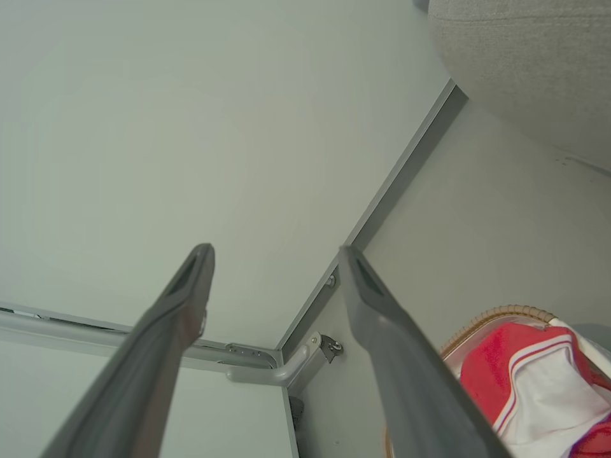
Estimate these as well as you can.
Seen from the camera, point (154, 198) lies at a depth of 59.5 cm.
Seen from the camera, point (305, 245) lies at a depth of 73.9 cm.
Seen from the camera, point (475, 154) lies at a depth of 59.8 cm.
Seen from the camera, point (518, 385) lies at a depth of 28.4 cm.
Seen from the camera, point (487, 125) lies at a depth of 59.2 cm.
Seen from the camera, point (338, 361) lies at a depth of 76.7 cm.
